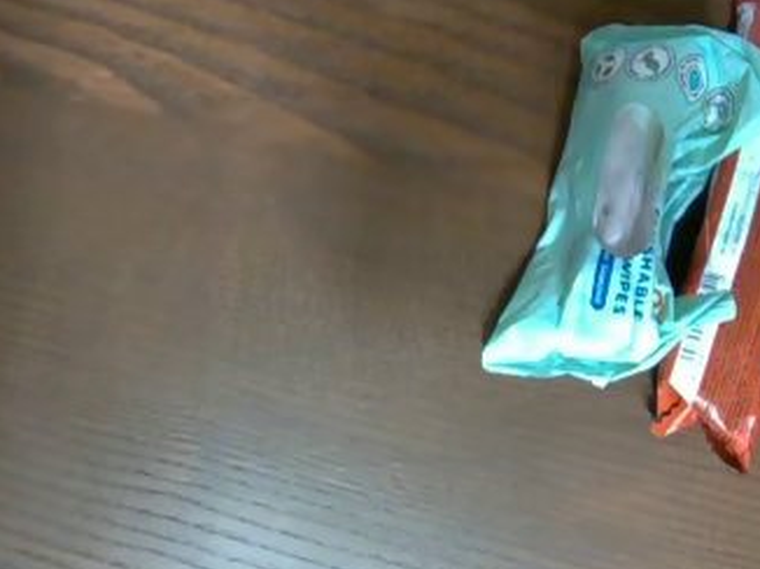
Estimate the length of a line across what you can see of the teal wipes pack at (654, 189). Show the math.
True size ≈ 11.0 cm
Endpoints: (592, 383), (706, 28)
Size in the image = √((706 - 592)² + (383 - 28)²) = 373 px
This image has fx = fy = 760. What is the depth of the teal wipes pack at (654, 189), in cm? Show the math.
Depth = focal length · true size / size in the image = 760 · 11.0 / 373 = 22.4 cm
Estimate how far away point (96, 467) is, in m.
0.271
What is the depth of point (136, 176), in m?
0.266
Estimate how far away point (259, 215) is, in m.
0.266
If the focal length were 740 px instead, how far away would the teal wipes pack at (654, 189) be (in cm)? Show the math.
Depth = focal length · true size / size in the image = 740 · 11.0 / 373 = 21.8 cm
